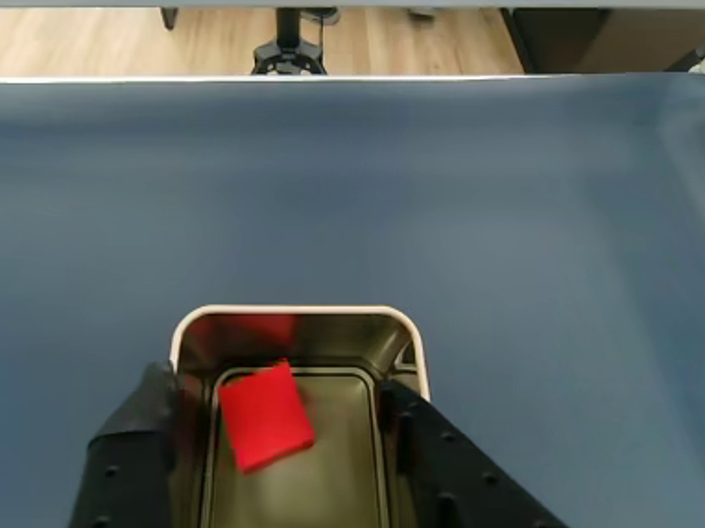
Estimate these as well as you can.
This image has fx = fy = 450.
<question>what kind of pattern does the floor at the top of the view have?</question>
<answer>light wood grain</answer>
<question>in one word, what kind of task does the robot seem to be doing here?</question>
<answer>picking</answer>
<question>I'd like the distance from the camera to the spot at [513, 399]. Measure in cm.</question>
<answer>It's about 24.5 centimetres away.</answer>
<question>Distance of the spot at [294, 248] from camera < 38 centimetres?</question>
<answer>Yes.</answer>
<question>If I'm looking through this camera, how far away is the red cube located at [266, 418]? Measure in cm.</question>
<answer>Around 19.0 centimetres.</answer>
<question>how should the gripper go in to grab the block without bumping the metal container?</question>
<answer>straight down, clear of the walls</answer>
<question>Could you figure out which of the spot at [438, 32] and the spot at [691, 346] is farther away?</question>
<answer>The spot at [438, 32], it's more distant.</answer>
